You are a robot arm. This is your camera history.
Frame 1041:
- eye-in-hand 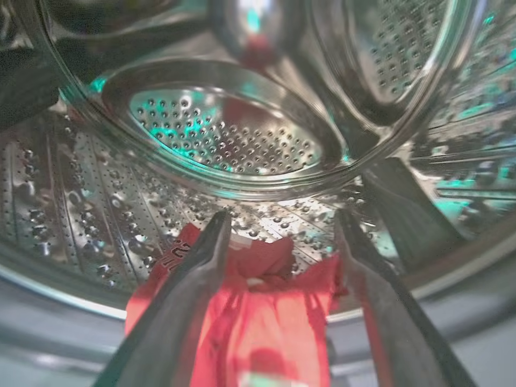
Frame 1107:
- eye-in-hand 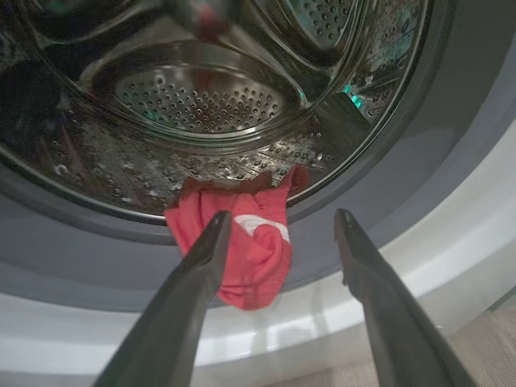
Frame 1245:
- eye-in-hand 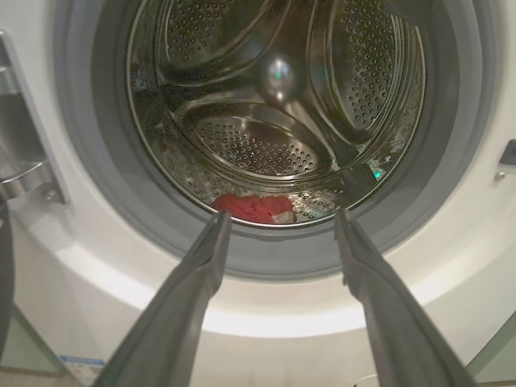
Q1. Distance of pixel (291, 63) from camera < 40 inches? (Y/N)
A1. Y.

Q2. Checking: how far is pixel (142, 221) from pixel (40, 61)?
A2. Approximately 5.8 inches.

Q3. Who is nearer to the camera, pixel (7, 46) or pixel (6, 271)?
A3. Pixel (7, 46).

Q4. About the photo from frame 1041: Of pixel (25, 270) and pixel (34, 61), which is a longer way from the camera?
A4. Pixel (34, 61).

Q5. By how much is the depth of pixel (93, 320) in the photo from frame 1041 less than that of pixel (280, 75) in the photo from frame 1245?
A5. 15.1 inches.

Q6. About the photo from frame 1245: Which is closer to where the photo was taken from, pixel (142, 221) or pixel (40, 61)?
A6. Pixel (40, 61).

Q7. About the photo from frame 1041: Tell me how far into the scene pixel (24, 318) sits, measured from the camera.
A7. Approximately 5.6 inches.

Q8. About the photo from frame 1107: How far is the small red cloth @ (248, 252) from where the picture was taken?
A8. Approximately 7.9 inches.

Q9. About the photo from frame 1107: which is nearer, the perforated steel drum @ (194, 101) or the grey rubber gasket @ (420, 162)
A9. The grey rubber gasket.

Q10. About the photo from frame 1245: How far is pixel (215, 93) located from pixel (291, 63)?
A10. Approximately 6.8 inches.

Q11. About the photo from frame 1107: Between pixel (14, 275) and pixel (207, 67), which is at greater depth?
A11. Pixel (207, 67).

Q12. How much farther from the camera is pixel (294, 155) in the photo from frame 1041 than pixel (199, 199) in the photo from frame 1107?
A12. 7.0 inches.

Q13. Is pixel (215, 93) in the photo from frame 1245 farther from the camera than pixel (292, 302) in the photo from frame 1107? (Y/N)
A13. Y.

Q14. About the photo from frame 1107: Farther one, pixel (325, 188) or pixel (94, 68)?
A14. Pixel (94, 68).

